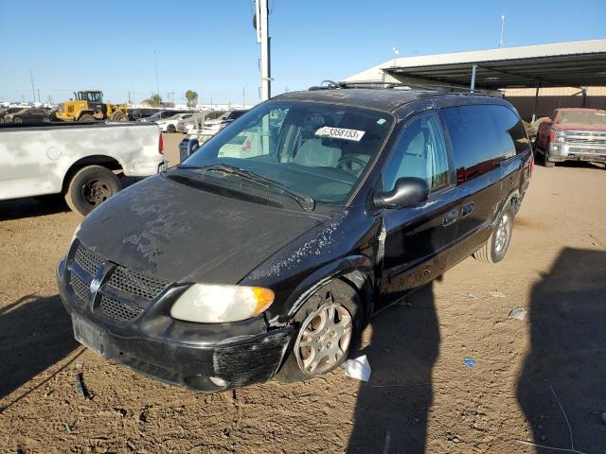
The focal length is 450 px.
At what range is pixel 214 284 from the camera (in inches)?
89.4

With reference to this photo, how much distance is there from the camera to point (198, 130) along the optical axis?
1592cm

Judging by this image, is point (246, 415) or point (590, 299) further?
point (590, 299)

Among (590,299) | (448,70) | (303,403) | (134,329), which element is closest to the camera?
(134,329)

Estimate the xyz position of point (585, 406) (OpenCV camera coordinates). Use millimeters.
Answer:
(1778, 1129, 2811)

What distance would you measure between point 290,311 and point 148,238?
0.92 m

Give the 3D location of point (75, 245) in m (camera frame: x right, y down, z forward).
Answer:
(-1.46, 0.12, 2.86)

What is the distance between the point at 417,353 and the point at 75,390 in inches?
91.1

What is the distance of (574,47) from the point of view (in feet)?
71.4

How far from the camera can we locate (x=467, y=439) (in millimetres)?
2496

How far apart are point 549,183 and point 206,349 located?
11.5 meters

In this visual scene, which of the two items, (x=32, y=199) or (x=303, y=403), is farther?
(x=32, y=199)

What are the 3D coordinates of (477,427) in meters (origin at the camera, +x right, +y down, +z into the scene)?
(1.02, 1.16, 2.60)

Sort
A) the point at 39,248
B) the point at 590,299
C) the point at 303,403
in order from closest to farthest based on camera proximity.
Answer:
the point at 303,403
the point at 590,299
the point at 39,248

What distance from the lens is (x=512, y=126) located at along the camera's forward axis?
5156 millimetres

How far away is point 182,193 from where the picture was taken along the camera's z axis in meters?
3.10

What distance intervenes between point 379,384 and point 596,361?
171cm

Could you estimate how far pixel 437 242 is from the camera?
3627mm

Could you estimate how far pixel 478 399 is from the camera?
2.84m

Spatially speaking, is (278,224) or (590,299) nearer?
(278,224)

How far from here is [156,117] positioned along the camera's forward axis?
3209 centimetres

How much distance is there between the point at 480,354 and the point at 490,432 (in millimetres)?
881

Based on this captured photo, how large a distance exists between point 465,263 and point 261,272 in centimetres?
369
